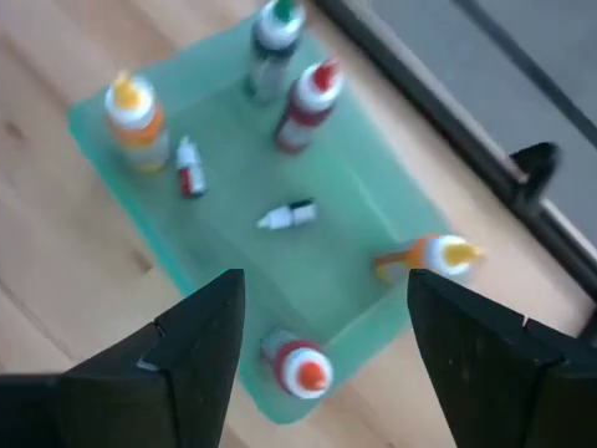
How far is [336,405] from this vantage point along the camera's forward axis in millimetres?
331

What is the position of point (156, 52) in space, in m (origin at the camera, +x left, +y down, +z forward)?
(0.124, -0.149, 0.350)

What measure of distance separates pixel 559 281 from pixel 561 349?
0.40 metres

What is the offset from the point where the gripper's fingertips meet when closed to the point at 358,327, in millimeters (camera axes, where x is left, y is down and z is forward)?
(-41, 71, 237)

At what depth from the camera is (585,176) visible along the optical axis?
5.013 ft

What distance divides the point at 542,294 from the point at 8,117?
49.9 cm

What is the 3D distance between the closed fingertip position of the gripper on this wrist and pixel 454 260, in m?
0.18

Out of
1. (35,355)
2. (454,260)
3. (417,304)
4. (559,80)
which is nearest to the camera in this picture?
(417,304)

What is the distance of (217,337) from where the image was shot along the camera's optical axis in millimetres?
79

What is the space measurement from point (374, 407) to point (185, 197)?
235 millimetres

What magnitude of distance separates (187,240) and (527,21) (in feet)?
5.98

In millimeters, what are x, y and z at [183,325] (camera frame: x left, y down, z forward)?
(21, 18, 73)

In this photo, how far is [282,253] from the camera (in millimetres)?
343

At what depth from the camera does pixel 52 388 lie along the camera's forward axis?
0.115ft

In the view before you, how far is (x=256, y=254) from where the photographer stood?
33.8 cm

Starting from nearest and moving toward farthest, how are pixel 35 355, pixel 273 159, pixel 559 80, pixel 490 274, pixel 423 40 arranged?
1. pixel 35 355
2. pixel 273 159
3. pixel 490 274
4. pixel 423 40
5. pixel 559 80

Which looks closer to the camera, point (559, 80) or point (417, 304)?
point (417, 304)

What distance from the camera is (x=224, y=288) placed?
0.09 metres

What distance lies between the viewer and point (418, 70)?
1.290 ft

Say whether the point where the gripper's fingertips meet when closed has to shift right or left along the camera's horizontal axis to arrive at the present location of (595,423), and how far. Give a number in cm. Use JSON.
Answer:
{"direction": "right", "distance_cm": 2.9}

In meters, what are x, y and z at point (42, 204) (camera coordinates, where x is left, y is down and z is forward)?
(0.198, -0.015, 0.309)

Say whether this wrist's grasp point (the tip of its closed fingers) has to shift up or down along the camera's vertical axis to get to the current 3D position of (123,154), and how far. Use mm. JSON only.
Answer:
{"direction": "up", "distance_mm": 69}

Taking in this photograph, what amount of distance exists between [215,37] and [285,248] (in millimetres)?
173

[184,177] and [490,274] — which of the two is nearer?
[184,177]

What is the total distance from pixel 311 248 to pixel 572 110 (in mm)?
1689

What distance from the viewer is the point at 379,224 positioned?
1.205ft

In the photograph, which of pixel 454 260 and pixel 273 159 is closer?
pixel 454 260
